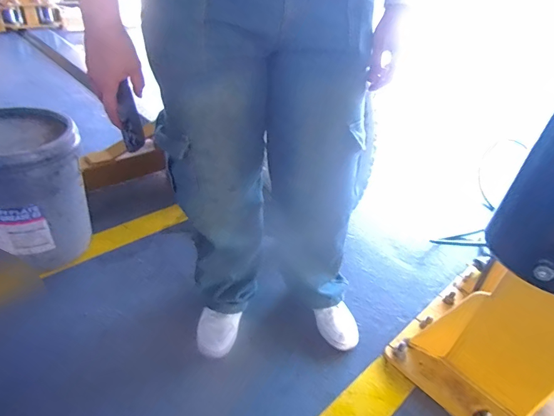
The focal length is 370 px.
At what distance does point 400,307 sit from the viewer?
1092mm

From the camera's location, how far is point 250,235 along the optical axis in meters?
0.887

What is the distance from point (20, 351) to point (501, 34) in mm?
1564

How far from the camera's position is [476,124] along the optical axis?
129.1cm

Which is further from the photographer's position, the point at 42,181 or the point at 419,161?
the point at 419,161

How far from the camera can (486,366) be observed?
86.6 centimetres

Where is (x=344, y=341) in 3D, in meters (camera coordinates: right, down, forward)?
(0.171, 0.339, 0.945)

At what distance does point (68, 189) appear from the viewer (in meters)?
0.973

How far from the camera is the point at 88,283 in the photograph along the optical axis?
1.006 meters

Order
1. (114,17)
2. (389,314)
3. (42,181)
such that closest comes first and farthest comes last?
1. (114,17)
2. (42,181)
3. (389,314)

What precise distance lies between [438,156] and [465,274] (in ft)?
1.392

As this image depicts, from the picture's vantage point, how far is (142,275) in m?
1.081

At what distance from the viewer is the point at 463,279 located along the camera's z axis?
1.198 m

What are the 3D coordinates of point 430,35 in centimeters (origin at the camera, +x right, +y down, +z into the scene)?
(51.1, -57.4, 125.1)

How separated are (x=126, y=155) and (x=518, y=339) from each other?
1.319 meters

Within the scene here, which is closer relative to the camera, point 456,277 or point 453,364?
point 453,364

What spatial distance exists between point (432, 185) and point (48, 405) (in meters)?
1.320

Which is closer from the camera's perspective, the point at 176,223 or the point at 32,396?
the point at 32,396

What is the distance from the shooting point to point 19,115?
1.006 metres

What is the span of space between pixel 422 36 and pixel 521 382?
1.048m

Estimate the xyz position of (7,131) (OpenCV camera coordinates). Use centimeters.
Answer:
(-73.7, -20.7, 98.0)

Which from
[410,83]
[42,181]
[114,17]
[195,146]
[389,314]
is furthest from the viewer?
[410,83]

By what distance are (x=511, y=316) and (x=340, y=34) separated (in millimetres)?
658
